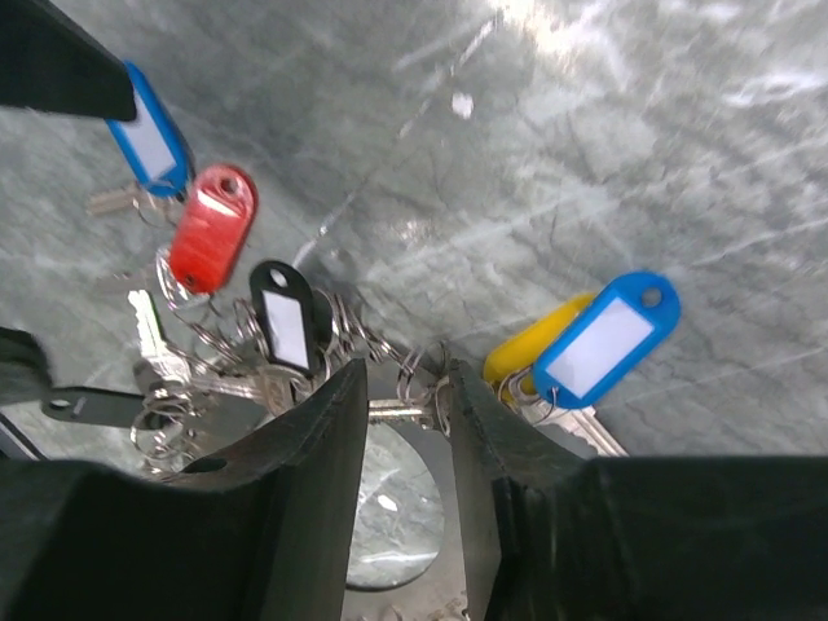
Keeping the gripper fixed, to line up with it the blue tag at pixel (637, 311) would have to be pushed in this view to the left.
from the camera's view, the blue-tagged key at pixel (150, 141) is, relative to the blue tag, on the left.
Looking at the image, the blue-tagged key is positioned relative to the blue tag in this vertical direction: up.
